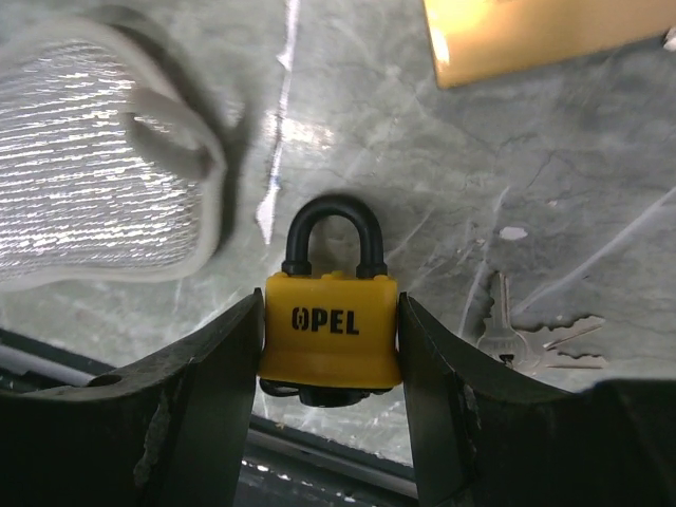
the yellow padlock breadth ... 4.3 centimetres
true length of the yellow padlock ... 7.0 centimetres
